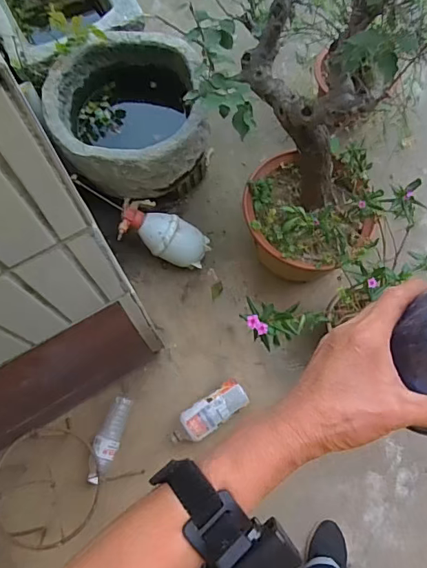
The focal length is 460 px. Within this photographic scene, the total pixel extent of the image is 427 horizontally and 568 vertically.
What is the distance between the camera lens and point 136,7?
4.307 feet

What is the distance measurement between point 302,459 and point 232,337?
1065 mm

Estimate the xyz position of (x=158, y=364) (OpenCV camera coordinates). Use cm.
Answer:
(-15.8, 23.4, 131.8)

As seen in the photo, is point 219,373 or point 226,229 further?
point 226,229

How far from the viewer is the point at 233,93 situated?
905mm

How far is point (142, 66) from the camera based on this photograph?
1.334 metres

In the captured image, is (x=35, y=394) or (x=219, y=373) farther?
(x=219, y=373)

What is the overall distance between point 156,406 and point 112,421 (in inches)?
5.42

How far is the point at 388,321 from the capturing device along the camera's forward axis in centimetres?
31.3

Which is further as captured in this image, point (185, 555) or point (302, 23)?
point (302, 23)

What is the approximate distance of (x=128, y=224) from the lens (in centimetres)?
129.1

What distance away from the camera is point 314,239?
1179 millimetres

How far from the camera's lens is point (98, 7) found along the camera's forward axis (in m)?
1.508

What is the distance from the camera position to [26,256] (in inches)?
20.54

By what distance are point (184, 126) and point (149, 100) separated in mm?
340

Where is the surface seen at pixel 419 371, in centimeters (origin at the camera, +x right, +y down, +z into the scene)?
(14.1, 6.0, 31.1)

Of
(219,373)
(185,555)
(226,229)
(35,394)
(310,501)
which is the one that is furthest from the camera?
(226,229)

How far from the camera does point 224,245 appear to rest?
4.714 feet

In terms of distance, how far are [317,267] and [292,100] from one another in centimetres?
40.5

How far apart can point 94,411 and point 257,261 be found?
65.7 cm

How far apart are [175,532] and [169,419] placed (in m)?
1.051

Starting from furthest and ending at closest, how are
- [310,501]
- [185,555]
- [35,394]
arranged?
[310,501] → [35,394] → [185,555]

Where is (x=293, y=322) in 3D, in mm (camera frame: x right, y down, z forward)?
(153, 75, 874)
